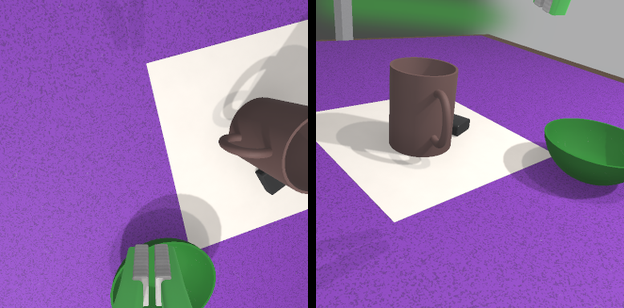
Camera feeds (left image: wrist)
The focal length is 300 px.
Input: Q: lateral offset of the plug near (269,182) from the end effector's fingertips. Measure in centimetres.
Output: right 16.1 centimetres
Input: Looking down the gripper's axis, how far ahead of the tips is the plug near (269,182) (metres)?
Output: 0.234 metres
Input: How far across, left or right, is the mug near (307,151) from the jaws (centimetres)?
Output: right 19.0 centimetres
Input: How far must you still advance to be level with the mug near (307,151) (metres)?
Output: 0.205 metres
